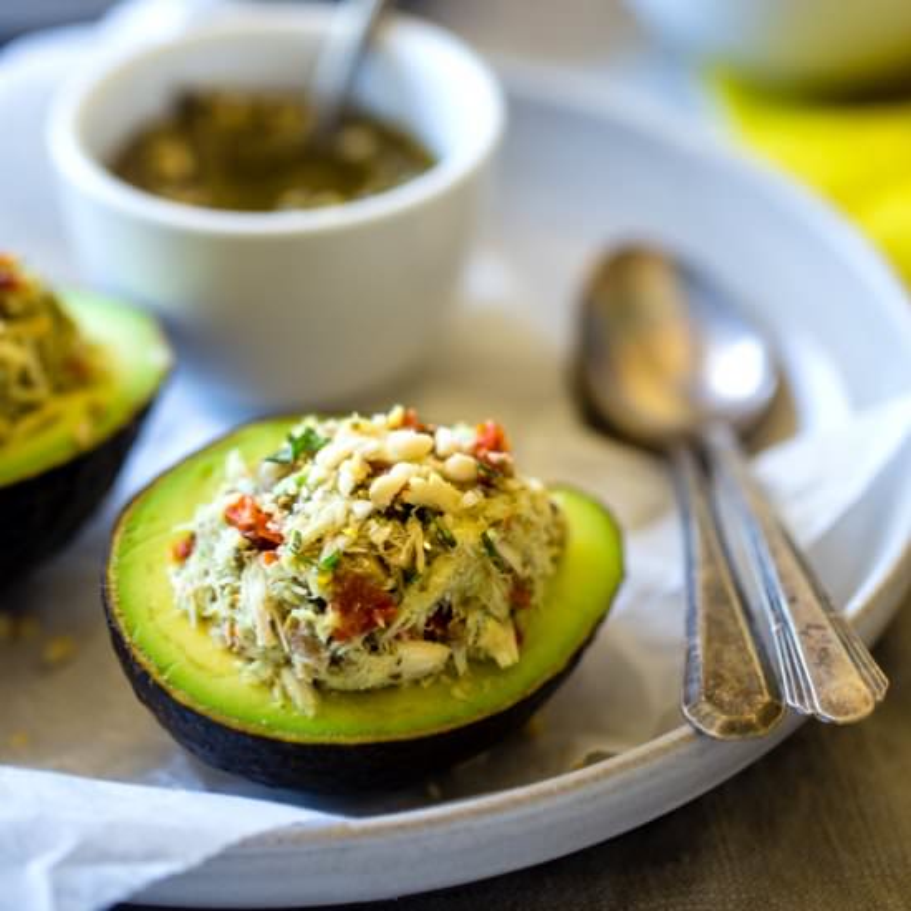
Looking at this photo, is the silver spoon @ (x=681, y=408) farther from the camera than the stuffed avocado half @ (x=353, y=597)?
Yes.
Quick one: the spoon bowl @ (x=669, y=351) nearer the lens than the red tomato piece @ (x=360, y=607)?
No.
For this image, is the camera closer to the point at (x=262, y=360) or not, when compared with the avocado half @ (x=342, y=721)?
No.
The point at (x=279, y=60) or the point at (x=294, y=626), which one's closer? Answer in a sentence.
Of the point at (x=294, y=626) and the point at (x=279, y=60), nearest the camera position is the point at (x=294, y=626).
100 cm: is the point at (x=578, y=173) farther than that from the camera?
No.
